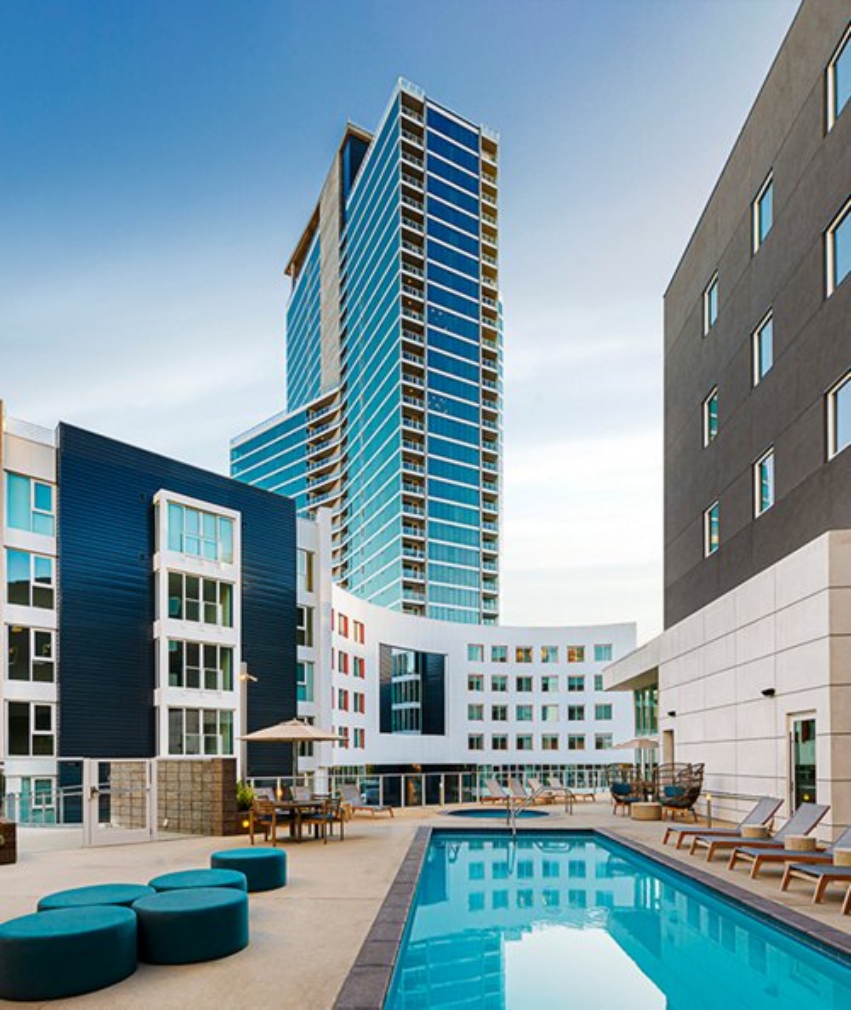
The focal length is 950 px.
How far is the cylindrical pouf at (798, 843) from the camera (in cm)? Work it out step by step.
Edge pixels: (784, 844), (816, 844)
Actual span ≈ 39.8 cm
Span in the image = 816 - 784 = 32 px
Distance = focal length · actual span / span in the image = 950 · 39.8 / 32 = 1181.6 cm
